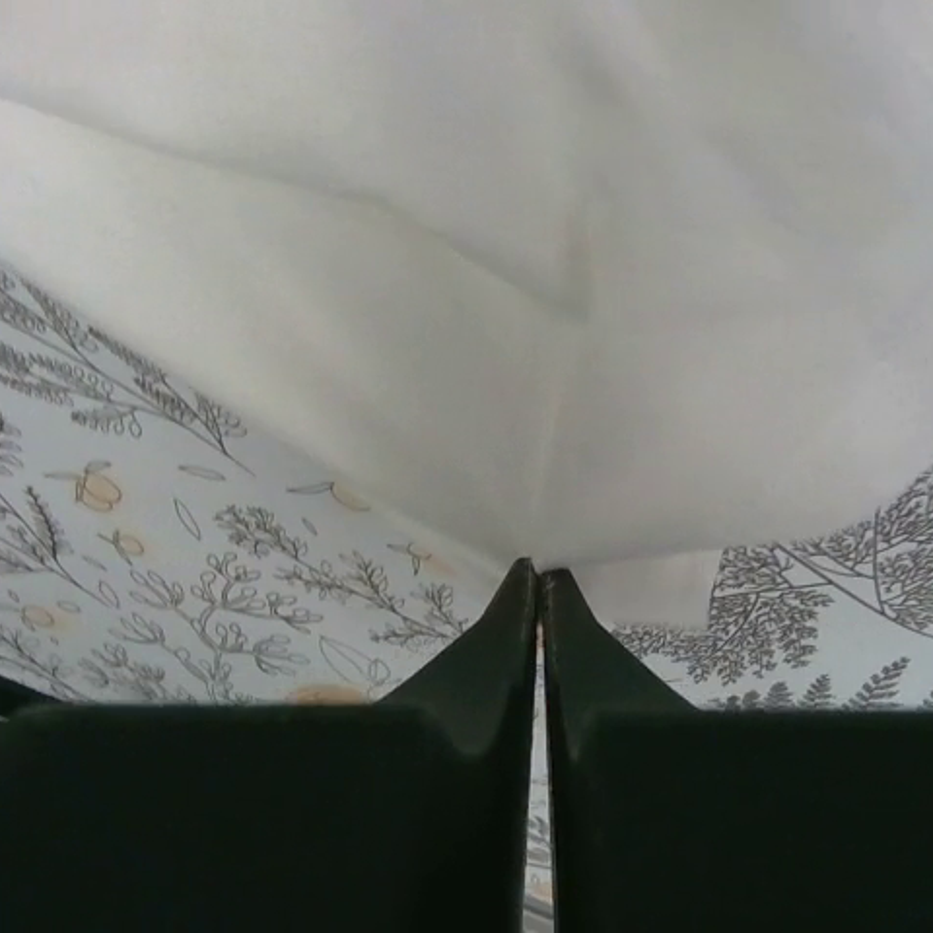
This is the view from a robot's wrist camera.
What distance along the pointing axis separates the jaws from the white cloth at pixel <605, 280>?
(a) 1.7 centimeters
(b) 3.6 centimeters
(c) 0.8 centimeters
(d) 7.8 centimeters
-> b
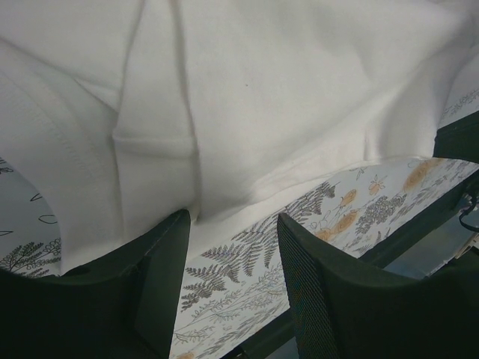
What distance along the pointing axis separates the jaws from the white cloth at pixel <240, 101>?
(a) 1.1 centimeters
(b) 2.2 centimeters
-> b
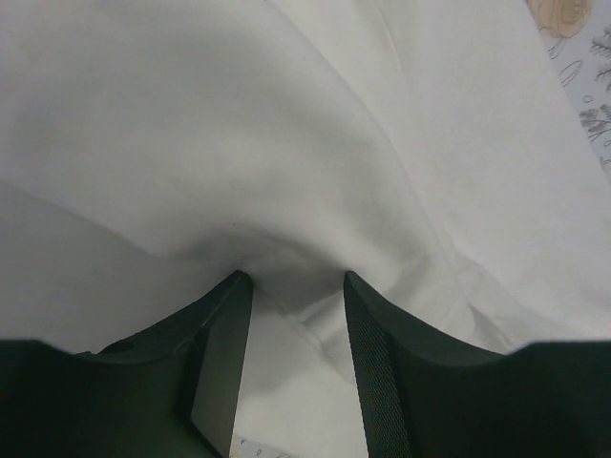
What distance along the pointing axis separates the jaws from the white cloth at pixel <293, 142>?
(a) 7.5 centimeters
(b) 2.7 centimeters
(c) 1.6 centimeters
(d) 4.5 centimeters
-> b
